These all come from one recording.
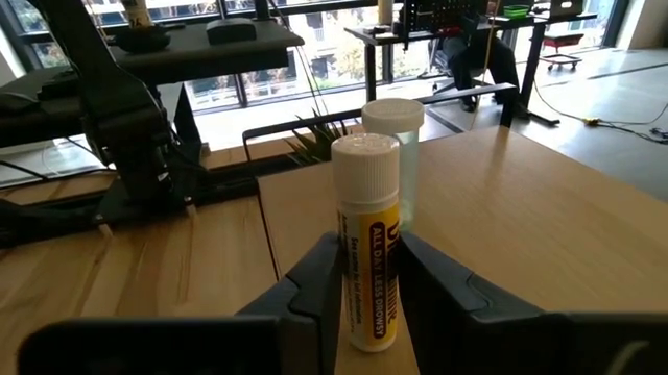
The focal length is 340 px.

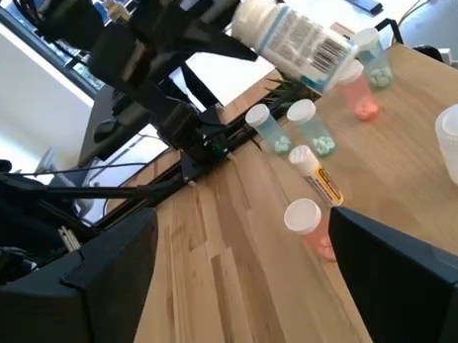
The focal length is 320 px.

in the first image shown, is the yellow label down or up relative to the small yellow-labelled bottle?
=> Down.
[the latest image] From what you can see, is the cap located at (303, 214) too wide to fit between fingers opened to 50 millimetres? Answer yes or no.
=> No.
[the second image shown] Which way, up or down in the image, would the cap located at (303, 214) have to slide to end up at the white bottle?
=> Up.
